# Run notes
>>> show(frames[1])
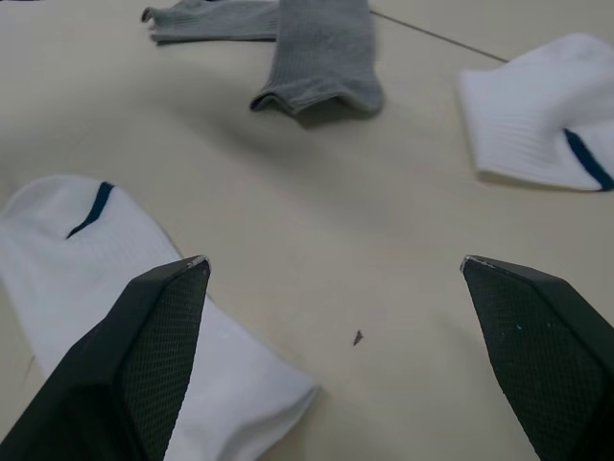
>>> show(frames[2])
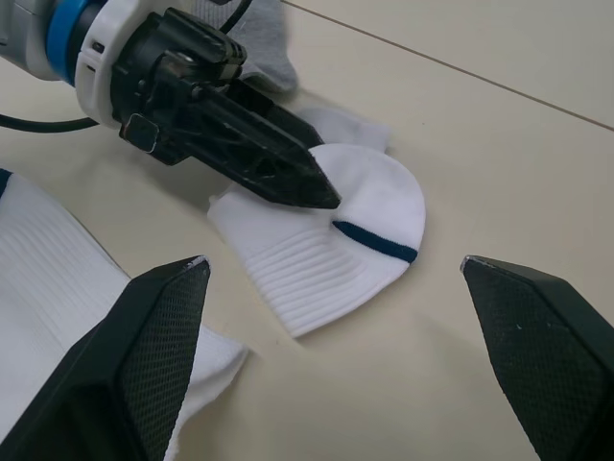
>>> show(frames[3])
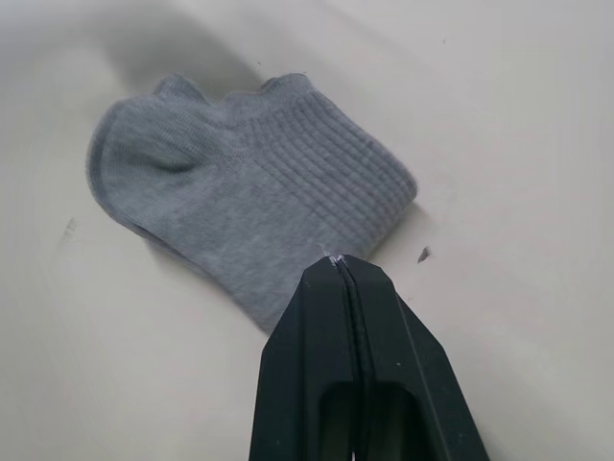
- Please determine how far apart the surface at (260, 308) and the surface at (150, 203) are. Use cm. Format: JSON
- {"value_cm": 6.1}
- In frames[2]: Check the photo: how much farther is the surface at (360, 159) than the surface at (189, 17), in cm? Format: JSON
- {"value_cm": 4.0}
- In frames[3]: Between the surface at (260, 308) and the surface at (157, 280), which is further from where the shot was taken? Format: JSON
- {"value": "surface at (157, 280)"}
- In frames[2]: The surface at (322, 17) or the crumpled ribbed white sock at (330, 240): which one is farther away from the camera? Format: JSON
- {"value": "surface at (322, 17)"}
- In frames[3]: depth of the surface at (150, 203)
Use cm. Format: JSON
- {"value_cm": 14.6}
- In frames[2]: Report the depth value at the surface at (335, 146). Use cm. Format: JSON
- {"value_cm": 20.2}
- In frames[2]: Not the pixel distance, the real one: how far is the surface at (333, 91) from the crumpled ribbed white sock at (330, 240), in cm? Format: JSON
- {"value_cm": 14.7}
